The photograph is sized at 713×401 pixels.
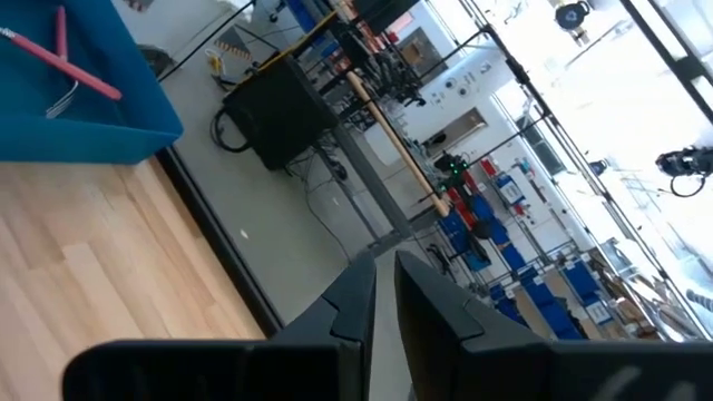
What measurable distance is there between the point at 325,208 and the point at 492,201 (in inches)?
80.29

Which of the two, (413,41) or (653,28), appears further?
(413,41)

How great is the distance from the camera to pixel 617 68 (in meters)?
3.435

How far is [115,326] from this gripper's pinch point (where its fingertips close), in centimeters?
29.0

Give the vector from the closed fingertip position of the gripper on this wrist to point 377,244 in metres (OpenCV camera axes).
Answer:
(0.178, 0.323, 2.805)

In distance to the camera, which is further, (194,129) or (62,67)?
(194,129)

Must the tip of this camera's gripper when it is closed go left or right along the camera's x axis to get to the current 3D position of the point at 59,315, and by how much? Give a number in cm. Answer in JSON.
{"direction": "left", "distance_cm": 23.0}

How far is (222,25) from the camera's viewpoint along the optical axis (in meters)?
2.060

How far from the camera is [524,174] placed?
12.695 feet

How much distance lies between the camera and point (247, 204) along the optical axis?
2.103 metres

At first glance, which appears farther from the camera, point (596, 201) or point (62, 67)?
point (596, 201)

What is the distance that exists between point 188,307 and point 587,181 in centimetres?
431.7

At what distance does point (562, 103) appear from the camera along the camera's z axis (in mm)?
3731

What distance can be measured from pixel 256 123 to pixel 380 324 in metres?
1.717

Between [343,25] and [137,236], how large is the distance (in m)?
2.771

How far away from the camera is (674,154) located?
10.841 feet

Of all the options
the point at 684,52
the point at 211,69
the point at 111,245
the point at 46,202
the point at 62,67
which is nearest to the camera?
the point at 46,202

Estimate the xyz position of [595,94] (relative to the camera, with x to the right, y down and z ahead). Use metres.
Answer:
(2.445, -1.093, 3.605)

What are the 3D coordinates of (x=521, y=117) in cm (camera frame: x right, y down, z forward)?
(176.8, -89.0, 376.5)

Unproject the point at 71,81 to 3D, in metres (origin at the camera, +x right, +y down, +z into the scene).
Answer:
(-0.312, -0.133, 0.395)

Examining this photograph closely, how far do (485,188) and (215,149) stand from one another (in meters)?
2.951

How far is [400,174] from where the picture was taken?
9.955ft

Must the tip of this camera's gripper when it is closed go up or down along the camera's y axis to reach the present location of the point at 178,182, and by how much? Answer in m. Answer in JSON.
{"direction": "up", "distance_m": 0.043}

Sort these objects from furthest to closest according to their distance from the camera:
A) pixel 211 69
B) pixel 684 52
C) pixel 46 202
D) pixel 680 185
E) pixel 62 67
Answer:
pixel 680 185
pixel 211 69
pixel 684 52
pixel 62 67
pixel 46 202

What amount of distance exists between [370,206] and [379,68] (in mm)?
1140

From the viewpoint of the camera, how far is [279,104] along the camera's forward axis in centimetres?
234.0

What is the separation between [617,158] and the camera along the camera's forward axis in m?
3.757
